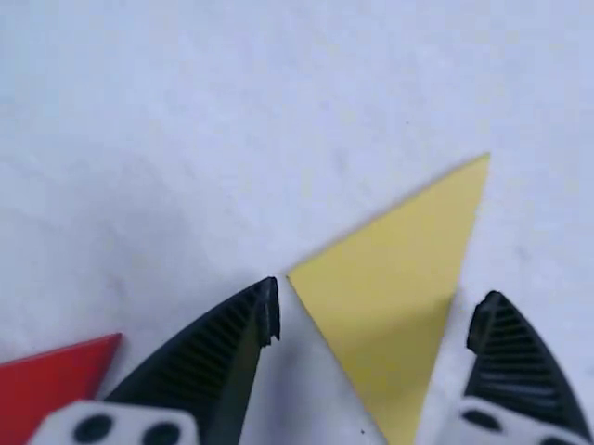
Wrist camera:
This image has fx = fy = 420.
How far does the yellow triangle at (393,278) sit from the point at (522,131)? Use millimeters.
59 mm
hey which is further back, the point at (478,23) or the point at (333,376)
the point at (333,376)
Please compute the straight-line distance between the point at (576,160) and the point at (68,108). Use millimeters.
172 mm
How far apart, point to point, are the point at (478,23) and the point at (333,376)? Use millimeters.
122 mm
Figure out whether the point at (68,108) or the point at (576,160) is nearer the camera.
the point at (576,160)
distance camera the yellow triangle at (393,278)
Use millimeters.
138 mm
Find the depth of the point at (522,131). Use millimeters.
124 mm
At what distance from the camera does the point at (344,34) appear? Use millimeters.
131 mm
